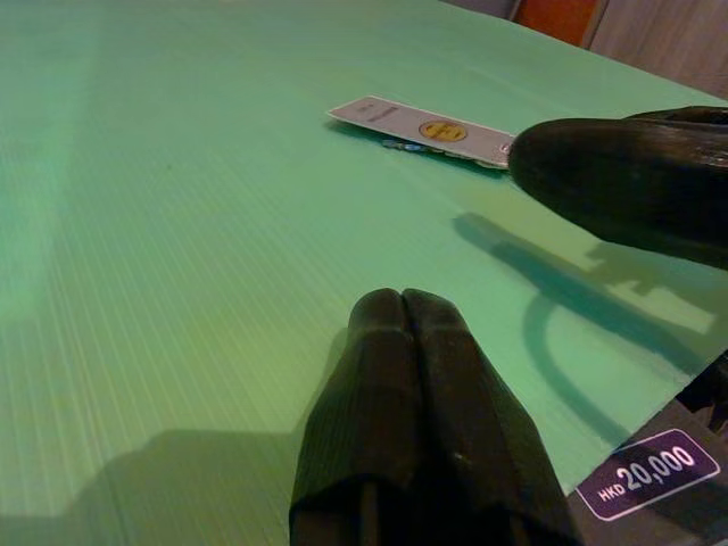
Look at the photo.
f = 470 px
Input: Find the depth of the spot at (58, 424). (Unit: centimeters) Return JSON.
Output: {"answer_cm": 9.7}
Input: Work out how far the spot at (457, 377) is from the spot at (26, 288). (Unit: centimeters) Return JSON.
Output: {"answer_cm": 12.1}
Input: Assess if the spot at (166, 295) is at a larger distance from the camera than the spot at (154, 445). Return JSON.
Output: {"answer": true}
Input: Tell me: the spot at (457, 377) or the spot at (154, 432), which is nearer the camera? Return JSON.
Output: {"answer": "spot at (457, 377)"}
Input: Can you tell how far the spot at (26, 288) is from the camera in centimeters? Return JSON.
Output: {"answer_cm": 12.5}
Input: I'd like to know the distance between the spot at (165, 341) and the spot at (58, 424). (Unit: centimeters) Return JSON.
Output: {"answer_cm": 2.8}
